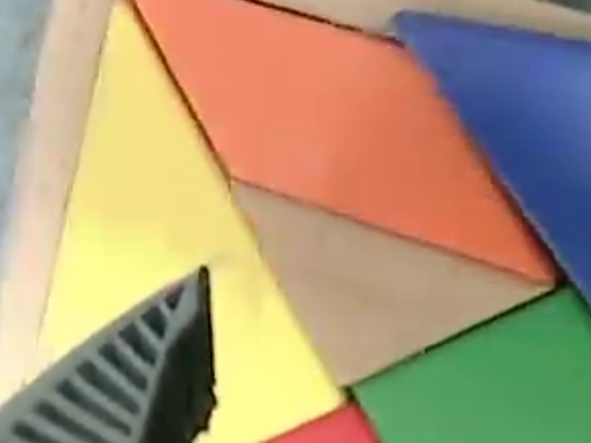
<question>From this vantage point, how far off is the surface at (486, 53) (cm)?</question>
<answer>Looks like 12.5cm.</answer>
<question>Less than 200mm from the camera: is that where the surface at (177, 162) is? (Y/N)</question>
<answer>Y</answer>
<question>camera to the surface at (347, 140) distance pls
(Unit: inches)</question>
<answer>Its depth is about 5.3in.</answer>
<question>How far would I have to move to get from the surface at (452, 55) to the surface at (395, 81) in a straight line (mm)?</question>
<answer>The distance is about 9mm.</answer>
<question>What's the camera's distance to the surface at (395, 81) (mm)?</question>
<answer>132mm, roughly.</answer>
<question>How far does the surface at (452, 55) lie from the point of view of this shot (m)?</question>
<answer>The surface at (452, 55) sits about 0.127m away.</answer>
